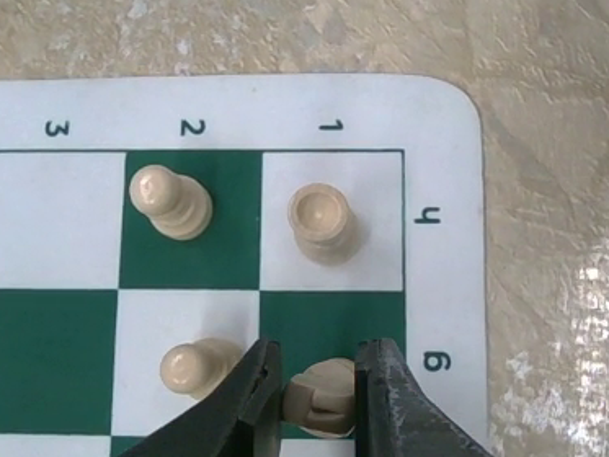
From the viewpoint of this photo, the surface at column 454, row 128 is 184 mm away.
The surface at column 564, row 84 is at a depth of 184 mm.
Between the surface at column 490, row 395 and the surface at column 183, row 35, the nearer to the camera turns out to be the surface at column 490, row 395.
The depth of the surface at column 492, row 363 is 173 mm.
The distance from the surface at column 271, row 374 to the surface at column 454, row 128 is 89 mm.
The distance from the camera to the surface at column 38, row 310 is 187 mm.
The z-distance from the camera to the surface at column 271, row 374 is 128 mm.
